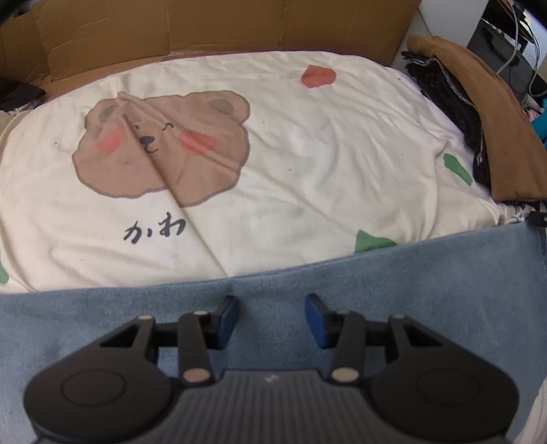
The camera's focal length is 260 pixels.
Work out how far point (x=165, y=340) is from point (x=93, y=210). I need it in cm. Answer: Just about 14.6 cm.
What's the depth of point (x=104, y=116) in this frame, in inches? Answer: Depth: 8.9 in.
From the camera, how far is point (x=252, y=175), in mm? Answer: I'd estimate 203 mm.
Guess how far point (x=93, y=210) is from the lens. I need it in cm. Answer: 16.8 cm or so.
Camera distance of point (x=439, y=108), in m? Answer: It's about 0.317 m away.
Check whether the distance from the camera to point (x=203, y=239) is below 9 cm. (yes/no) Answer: no
